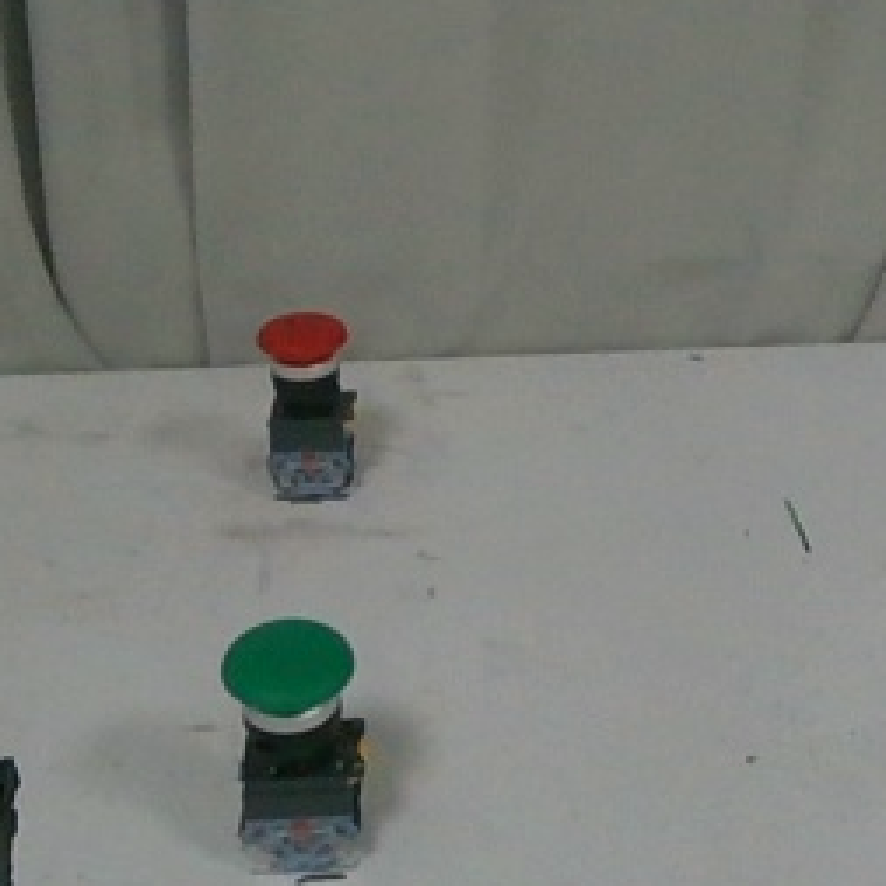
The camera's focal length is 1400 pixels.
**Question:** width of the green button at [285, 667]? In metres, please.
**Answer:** 0.037 metres

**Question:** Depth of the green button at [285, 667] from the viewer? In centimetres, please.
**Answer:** 40.1 centimetres

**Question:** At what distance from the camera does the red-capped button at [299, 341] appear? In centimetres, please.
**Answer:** 58.3 centimetres

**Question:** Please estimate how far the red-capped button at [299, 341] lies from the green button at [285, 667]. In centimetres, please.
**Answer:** 21.2 centimetres

